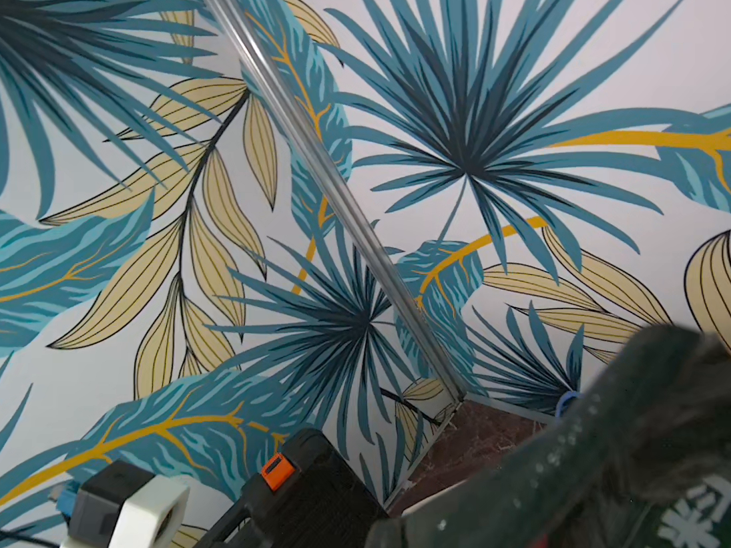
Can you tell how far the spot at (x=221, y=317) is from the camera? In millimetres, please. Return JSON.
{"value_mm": 743}
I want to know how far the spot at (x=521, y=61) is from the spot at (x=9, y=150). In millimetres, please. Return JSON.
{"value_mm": 624}
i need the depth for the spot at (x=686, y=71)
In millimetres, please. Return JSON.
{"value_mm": 365}
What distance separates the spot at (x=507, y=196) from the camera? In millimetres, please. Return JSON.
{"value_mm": 583}
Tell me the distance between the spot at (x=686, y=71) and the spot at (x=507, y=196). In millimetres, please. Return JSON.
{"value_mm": 244}
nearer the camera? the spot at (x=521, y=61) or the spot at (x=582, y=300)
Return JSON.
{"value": "spot at (x=521, y=61)"}
